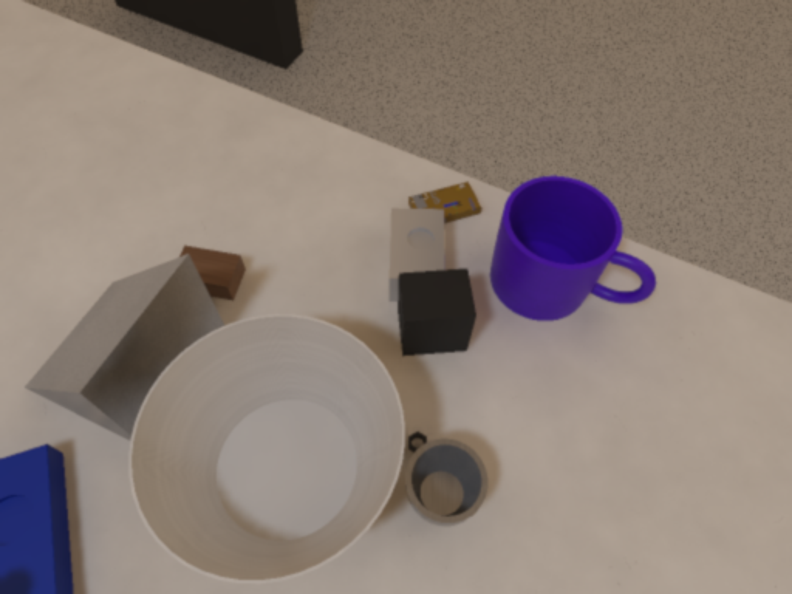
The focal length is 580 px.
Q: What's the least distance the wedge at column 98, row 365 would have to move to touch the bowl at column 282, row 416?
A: 2 cm.
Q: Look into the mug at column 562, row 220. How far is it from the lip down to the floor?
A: 7 cm.
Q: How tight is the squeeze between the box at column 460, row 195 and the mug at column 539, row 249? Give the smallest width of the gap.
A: 4 cm.
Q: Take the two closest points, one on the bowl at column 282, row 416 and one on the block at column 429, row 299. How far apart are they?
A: 4 cm.
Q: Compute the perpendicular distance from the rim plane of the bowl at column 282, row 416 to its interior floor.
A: 7 cm.
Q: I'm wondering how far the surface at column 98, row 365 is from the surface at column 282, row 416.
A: 13 cm.
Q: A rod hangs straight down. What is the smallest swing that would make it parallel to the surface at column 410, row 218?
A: 90°.
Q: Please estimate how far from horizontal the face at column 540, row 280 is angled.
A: 89°.
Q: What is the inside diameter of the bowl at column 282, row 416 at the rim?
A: 15 cm.
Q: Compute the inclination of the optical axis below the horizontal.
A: 59°.
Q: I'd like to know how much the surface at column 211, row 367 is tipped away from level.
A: 68°.
